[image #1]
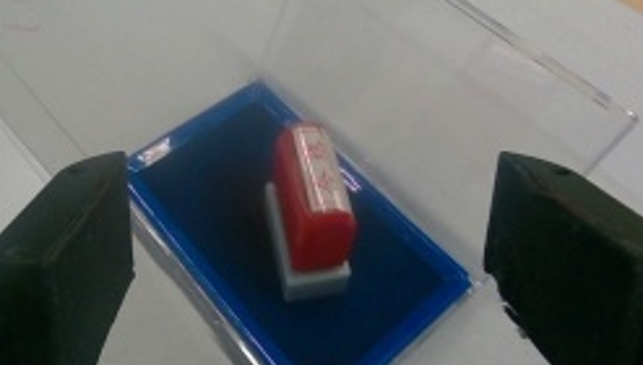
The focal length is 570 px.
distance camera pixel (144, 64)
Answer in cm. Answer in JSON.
{"value_cm": 29}

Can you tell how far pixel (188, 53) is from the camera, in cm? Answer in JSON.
{"value_cm": 29}

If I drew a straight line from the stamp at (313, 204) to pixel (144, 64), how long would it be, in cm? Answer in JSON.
{"value_cm": 16}

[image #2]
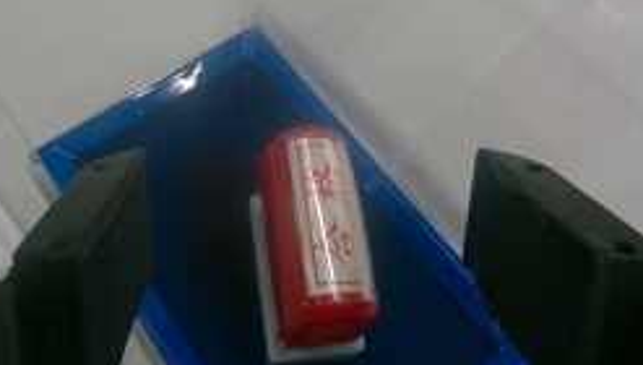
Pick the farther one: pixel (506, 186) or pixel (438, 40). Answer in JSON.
{"value": "pixel (438, 40)"}

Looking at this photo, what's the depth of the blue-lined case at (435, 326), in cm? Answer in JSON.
{"value_cm": 16}

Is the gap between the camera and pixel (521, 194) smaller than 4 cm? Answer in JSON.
{"value": false}

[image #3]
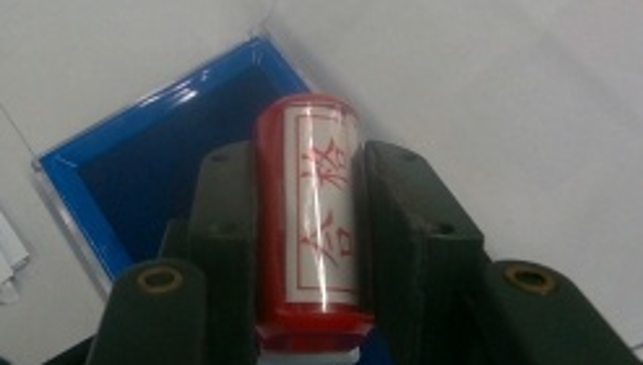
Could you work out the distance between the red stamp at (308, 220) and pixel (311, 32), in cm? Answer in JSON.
{"value_cm": 13}

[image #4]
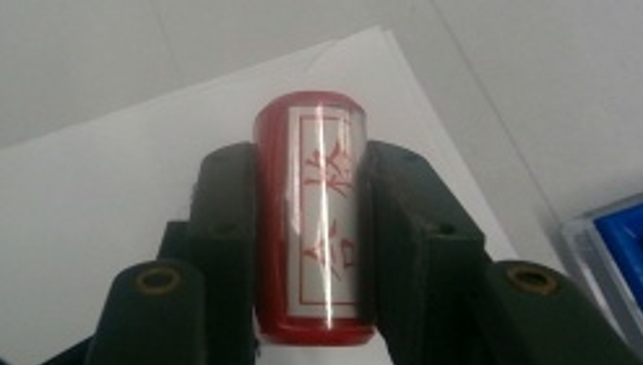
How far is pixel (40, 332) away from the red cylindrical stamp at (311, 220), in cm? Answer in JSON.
{"value_cm": 10}

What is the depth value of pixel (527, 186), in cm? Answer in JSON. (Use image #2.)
{"value_cm": 9}

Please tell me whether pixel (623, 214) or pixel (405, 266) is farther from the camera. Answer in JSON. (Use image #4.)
{"value": "pixel (623, 214)"}

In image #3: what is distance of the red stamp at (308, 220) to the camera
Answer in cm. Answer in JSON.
{"value_cm": 9}

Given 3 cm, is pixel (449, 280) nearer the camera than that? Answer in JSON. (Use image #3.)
{"value": false}

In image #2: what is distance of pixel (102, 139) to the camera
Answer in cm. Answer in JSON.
{"value_cm": 17}

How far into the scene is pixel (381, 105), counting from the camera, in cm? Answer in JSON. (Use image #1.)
{"value_cm": 29}

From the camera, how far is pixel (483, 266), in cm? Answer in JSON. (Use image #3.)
{"value_cm": 8}

